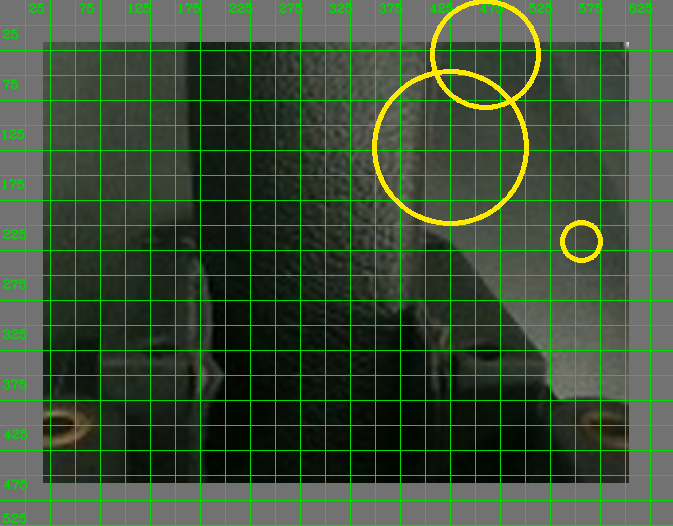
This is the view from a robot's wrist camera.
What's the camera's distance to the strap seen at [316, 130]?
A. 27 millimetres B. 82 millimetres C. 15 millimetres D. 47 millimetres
B
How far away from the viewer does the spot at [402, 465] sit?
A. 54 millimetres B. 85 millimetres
B
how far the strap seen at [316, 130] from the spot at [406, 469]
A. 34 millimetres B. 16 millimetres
A
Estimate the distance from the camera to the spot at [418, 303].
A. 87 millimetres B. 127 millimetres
A
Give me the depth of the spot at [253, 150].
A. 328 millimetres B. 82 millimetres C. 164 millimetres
B
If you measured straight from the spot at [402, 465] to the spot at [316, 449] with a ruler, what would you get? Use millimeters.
9 millimetres
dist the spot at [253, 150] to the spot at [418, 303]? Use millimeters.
22 millimetres
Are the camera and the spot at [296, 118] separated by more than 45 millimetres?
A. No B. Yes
B
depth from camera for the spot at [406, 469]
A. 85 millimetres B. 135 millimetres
A
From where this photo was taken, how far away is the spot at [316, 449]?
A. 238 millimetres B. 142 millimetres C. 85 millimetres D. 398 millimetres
C
